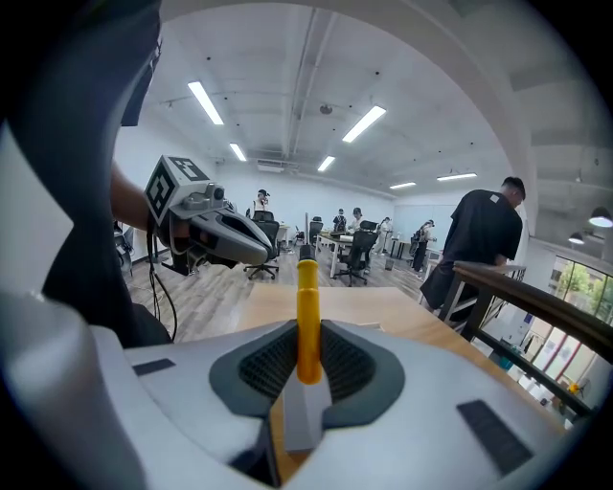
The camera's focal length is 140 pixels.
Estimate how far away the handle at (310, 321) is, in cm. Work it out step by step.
True size: about 1.8 cm
Opposite edges: (296, 322), (320, 321)
Size in the image = sqrt((320 - 296)^2 + (322 - 321)^2) = 24 px
Distance from the camera = focal length * true size / size in the image = 140 * 1.8 / 24 = 10.5 cm
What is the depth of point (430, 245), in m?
4.05
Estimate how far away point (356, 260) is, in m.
2.44
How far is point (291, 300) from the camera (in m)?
0.58
